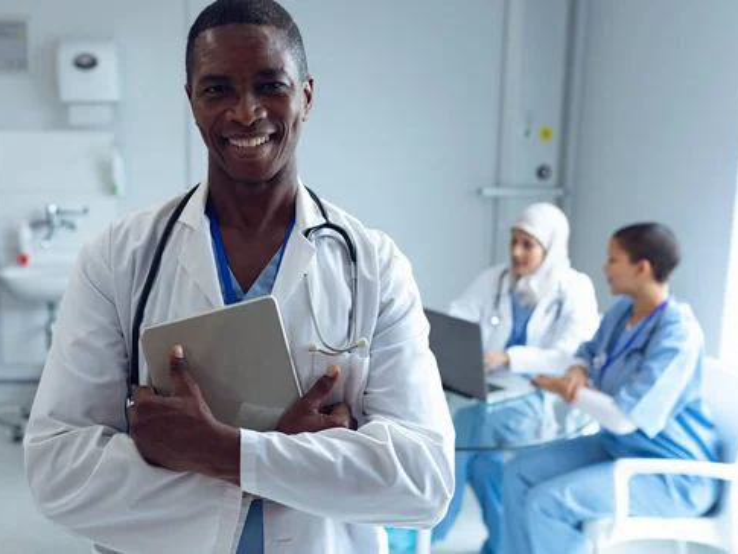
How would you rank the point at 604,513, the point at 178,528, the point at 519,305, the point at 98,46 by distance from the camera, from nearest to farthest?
1. the point at 178,528
2. the point at 604,513
3. the point at 519,305
4. the point at 98,46

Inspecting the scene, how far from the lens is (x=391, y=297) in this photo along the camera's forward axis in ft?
3.67

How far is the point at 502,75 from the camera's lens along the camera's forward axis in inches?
164

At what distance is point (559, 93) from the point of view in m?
4.18

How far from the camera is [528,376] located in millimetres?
2656

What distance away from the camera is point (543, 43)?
13.5ft

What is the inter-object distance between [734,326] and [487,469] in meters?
0.98

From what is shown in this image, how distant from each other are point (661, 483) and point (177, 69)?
2861 millimetres

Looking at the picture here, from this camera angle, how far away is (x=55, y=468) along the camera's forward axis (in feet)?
3.32

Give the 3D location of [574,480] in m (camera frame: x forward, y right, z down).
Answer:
(2.26, 0.55, 0.55)

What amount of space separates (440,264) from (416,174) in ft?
1.58

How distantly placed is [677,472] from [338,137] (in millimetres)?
2494

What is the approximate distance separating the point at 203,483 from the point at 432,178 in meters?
3.35

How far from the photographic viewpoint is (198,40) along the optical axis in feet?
3.39

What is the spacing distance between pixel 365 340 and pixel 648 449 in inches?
58.4

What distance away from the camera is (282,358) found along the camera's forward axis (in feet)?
3.37

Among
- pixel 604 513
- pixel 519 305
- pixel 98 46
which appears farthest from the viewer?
pixel 98 46

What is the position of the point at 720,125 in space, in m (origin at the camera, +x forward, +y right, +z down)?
(2.88, 1.21, -0.52)

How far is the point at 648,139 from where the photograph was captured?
3.41 m

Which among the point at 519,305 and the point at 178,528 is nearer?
the point at 178,528

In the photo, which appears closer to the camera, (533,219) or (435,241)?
(533,219)

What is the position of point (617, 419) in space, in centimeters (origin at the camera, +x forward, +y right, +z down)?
(221, 65, 37)

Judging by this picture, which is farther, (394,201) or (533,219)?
(394,201)
